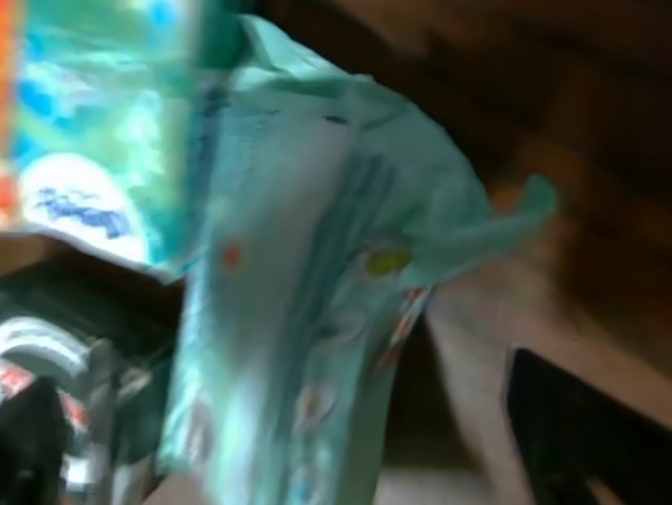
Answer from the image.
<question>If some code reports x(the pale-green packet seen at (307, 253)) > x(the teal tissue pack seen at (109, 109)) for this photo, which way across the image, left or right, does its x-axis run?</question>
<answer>Right.</answer>
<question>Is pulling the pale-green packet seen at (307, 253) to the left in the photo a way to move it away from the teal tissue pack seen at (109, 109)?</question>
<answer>No.</answer>
